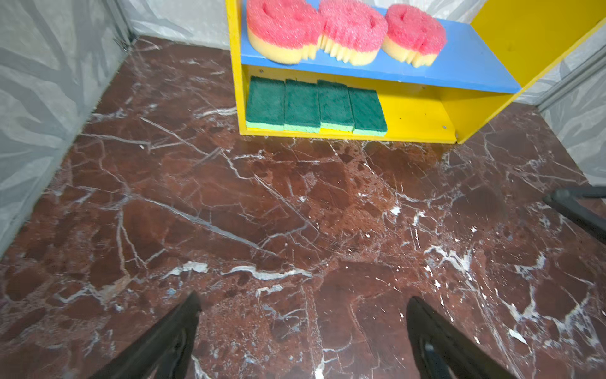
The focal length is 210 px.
Only counting the approach direction, the orange-topped foam sponge at x=354, y=30 is forward of the fingertip plane by 28.7 centimetres.
Distance from the claw tips to the green-topped sponge at x=266, y=92 is estimated at 40.5 centimetres.
Seen from the wrist camera, the orange-topped foam sponge at x=354, y=30 is offset from the fingertips by 7.6 centimetres to the right.
To line up on the orange-topped foam sponge at x=354, y=30, the camera view shows the gripper should go up.
